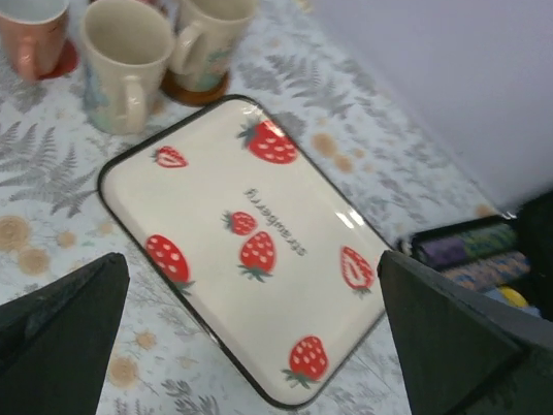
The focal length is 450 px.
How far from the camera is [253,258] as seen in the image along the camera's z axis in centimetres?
54.3

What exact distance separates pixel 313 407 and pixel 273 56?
1.650ft

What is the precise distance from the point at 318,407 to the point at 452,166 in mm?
448

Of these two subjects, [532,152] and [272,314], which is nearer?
[272,314]

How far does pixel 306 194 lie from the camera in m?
0.610

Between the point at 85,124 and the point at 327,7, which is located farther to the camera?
the point at 327,7

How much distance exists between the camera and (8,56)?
1.634 ft

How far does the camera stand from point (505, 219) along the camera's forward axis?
0.684m

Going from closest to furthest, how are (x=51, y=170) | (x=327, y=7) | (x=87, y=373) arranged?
(x=87, y=373), (x=51, y=170), (x=327, y=7)

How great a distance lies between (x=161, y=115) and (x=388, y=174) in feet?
1.129

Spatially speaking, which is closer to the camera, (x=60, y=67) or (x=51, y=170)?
(x=51, y=170)

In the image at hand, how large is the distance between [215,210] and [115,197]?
0.119 meters

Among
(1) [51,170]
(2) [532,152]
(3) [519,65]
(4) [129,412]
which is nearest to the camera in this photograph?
(4) [129,412]

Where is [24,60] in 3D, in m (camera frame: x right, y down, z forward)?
(-0.267, -0.155, 0.455)

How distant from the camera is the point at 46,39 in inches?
18.56

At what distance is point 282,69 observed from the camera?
69.3 cm

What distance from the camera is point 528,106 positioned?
0.642m

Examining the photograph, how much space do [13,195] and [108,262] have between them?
415 mm

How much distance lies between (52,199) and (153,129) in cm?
15.4

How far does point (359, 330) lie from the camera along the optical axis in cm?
55.6

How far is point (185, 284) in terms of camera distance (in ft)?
1.631

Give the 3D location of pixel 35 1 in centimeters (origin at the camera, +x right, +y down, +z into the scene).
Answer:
(-27.6, -23.6, 49.2)

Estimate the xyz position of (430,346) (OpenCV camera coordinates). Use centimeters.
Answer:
(3.7, 3.3, 10.9)
